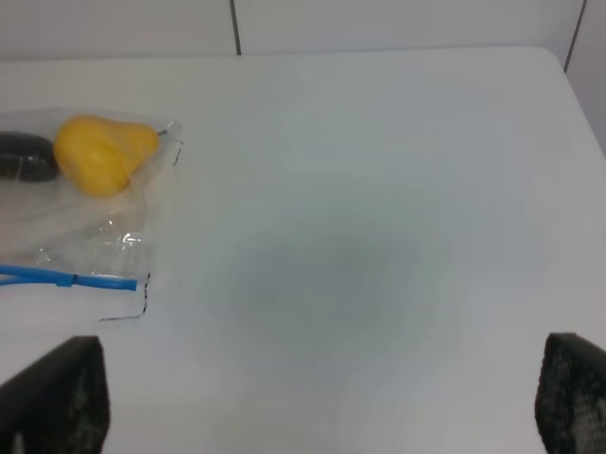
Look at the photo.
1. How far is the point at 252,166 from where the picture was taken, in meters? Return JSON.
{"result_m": 0.571}
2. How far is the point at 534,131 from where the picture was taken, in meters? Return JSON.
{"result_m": 0.576}
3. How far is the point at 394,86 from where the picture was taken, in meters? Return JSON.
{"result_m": 0.648}
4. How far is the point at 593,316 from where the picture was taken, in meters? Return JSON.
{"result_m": 0.429}
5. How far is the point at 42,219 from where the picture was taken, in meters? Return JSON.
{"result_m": 0.536}
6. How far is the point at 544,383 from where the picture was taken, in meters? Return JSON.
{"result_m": 0.117}
